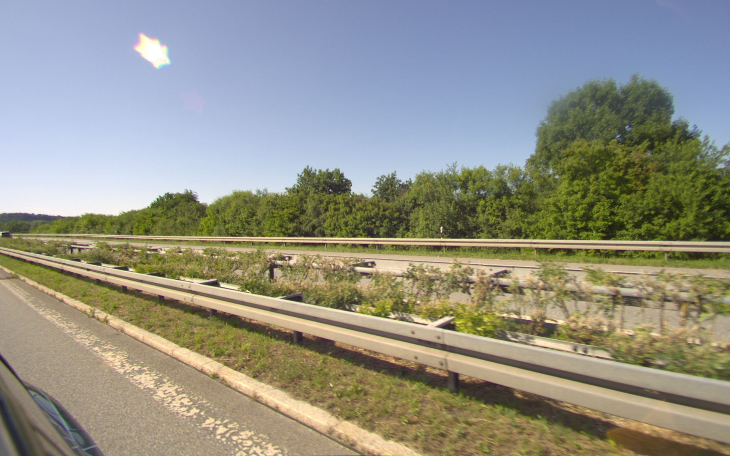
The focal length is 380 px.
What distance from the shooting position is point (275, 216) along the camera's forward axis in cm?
2834

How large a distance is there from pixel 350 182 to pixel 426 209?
26079 mm

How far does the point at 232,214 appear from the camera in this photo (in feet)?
113

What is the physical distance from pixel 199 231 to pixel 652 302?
4526 centimetres

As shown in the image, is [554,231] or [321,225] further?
[321,225]

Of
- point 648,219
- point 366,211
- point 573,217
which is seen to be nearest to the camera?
point 648,219

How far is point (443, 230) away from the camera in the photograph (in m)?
20.1

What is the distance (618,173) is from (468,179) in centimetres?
664

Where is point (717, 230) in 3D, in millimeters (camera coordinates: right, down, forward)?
(12444, 133, 13170)

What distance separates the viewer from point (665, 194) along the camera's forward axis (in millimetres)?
13672

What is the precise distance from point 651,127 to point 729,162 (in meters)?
10.4

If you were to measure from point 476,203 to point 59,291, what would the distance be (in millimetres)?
16879

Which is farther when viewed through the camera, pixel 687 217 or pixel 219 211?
pixel 219 211

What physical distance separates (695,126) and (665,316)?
103 ft

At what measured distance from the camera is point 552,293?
3.36 m

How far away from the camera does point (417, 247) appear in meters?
21.9

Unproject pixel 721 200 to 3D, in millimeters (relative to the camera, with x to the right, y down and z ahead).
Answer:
(13520, -943, 14147)

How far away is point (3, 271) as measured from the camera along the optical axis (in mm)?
15005

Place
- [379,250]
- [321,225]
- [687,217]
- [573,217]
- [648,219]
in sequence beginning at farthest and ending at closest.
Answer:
1. [321,225]
2. [379,250]
3. [573,217]
4. [648,219]
5. [687,217]

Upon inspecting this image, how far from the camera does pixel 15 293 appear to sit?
9.53 meters

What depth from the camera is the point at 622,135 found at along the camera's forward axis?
23962 mm

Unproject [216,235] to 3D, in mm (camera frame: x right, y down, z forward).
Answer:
(-13472, 791, 35876)

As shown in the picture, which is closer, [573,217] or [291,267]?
[291,267]
